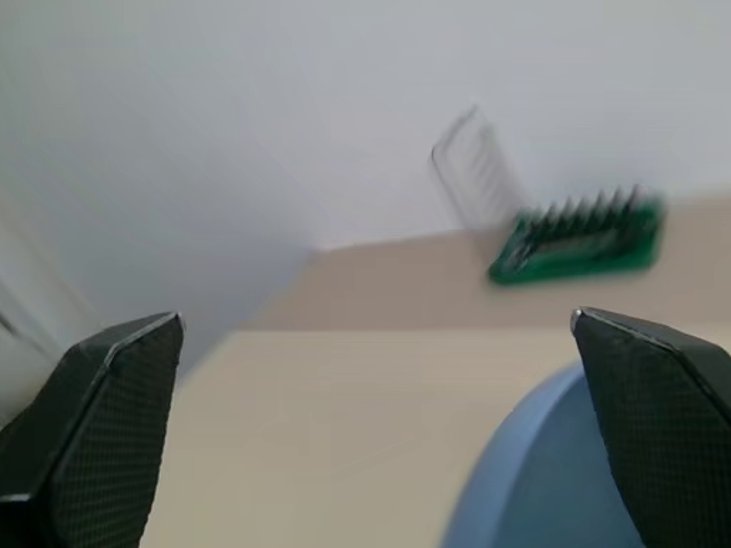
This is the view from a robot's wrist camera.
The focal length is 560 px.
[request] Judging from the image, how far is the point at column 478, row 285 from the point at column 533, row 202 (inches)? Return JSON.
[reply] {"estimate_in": 4.8}
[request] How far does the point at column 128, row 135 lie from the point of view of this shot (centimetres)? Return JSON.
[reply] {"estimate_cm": 87.7}
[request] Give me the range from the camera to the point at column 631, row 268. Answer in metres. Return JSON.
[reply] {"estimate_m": 0.497}
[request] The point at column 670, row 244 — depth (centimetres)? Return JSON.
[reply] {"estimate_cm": 50.5}
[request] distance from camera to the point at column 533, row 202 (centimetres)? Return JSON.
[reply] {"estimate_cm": 63.1}
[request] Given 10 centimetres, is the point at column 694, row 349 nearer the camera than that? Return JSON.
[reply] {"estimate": true}
